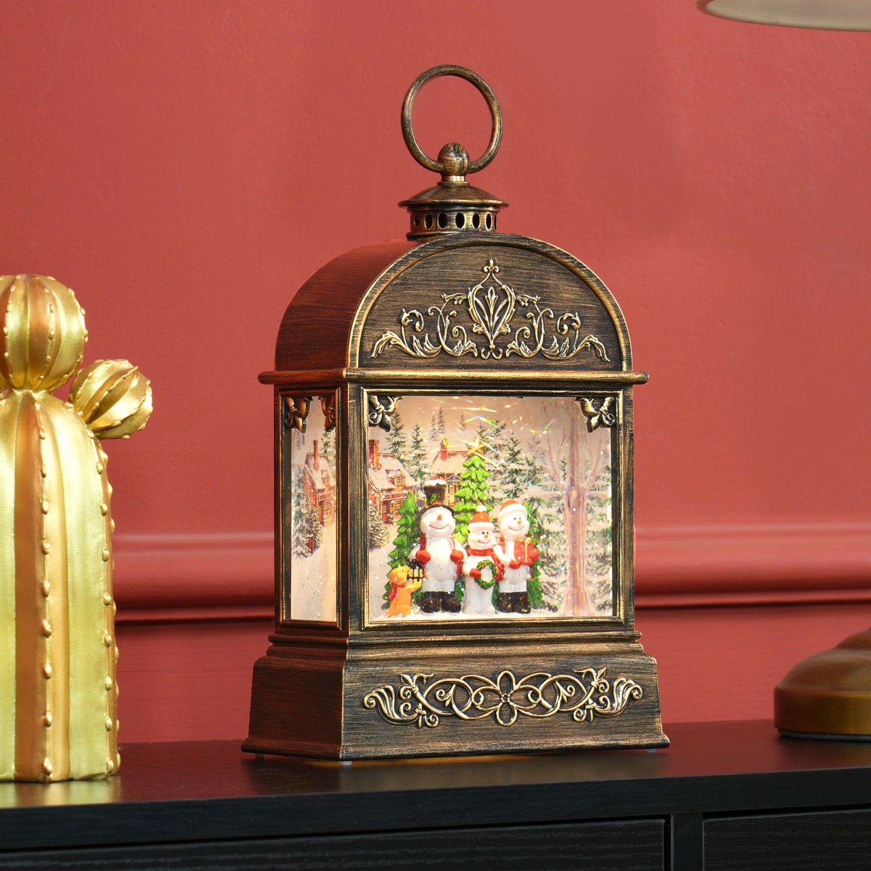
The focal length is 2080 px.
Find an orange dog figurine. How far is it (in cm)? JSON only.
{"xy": [400, 592], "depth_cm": 84.3}
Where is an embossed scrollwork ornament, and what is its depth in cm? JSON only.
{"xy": [503, 697], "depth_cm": 84.0}
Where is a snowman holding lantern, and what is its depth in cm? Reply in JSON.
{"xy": [437, 554], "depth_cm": 84.8}
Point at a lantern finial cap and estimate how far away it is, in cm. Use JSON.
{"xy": [453, 170], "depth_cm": 87.4}
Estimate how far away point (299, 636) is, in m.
0.852
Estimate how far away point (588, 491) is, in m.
0.872
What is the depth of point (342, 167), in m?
1.017
